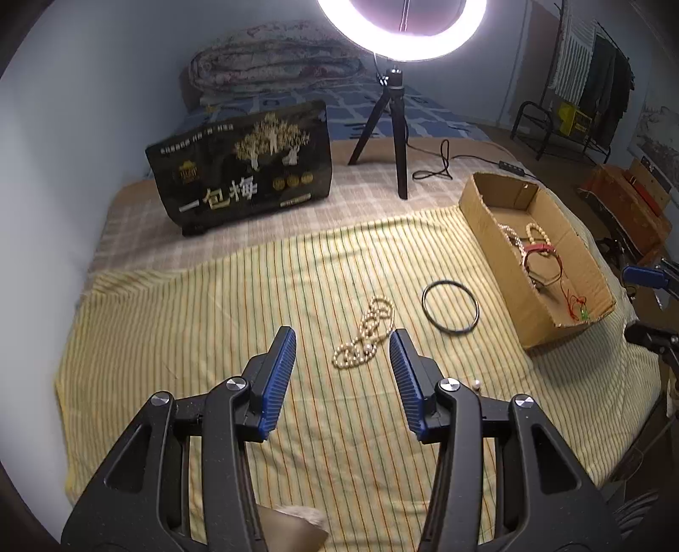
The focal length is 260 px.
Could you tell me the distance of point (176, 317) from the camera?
25.1 cm

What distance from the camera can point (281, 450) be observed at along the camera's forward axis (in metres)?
0.182

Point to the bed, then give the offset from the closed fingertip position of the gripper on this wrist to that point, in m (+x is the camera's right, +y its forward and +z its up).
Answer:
(212, 323), offset (-0.136, 0.122, -0.025)

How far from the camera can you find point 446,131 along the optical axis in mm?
651

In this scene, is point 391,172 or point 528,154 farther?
point 528,154

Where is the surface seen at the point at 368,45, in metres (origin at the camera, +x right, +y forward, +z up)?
(0.037, 0.243, 0.283)

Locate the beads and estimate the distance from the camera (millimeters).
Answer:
(366, 333), 254 millimeters

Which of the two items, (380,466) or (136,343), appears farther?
(136,343)

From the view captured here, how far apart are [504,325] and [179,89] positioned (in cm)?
119.1

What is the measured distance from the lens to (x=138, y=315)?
0.802 ft

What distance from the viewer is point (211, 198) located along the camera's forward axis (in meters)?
0.310

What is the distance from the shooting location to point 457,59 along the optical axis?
1.269m

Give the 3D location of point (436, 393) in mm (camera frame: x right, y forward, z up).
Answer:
(32, 75, -41)

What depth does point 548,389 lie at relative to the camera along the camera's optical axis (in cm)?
20.6

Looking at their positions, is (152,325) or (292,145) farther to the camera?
(292,145)

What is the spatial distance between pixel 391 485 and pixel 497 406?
0.172 m

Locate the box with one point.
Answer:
[501,255]

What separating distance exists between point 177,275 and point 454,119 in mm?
943

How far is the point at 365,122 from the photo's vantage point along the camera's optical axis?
0.652 metres

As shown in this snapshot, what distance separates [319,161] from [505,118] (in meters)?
2.307
